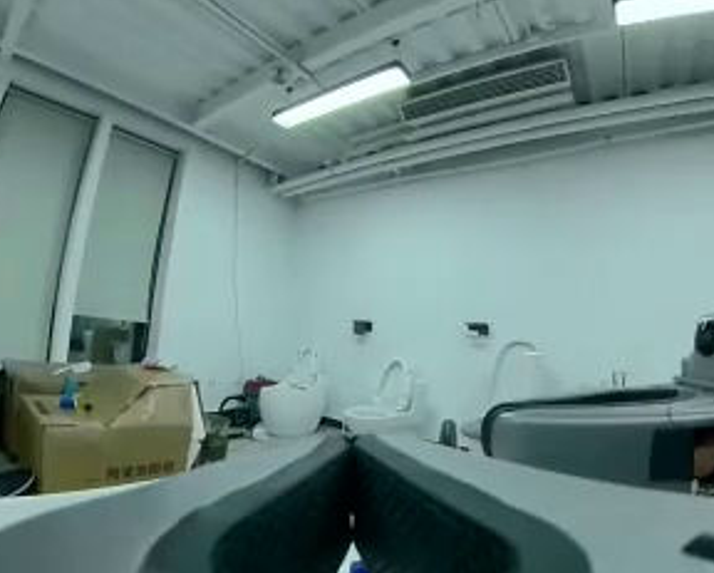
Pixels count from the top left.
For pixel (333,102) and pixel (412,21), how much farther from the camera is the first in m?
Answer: 0.60
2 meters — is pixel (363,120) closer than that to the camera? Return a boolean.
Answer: False
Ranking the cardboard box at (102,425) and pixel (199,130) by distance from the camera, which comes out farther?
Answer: pixel (199,130)
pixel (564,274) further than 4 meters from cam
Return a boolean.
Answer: False
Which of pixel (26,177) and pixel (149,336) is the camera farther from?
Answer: pixel (149,336)
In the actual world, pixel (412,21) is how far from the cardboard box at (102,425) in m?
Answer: 2.78
